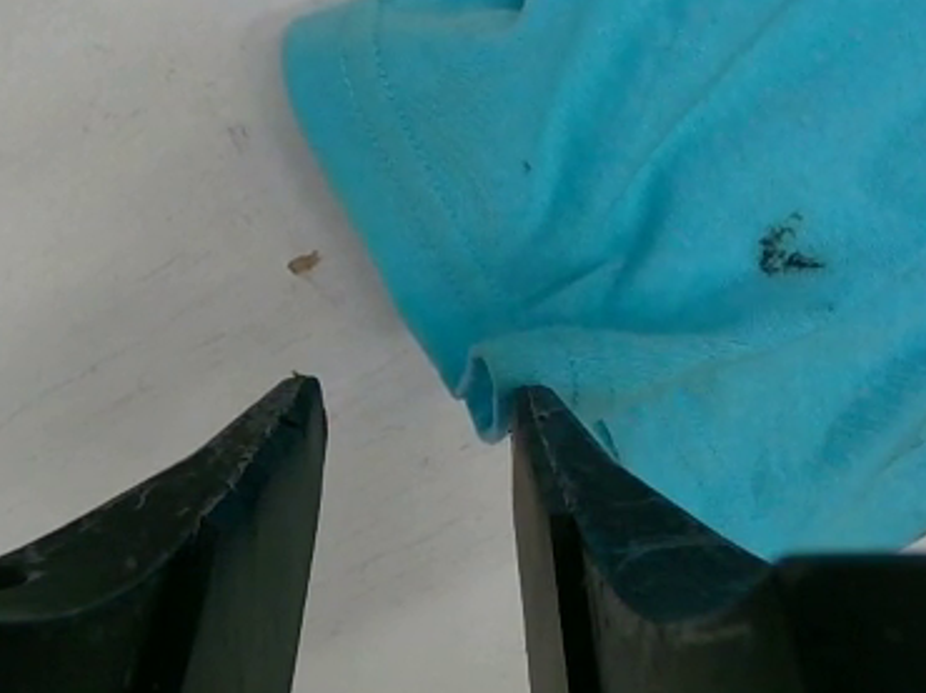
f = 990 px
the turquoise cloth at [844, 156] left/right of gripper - Right
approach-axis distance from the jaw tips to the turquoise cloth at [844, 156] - 53 mm
